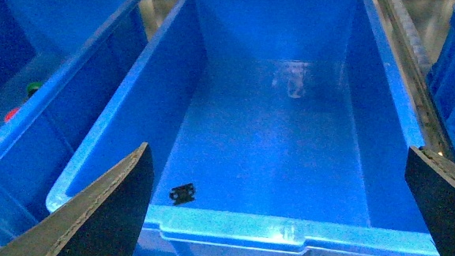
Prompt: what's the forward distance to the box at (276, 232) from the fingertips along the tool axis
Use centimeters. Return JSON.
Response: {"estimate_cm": 7.9}

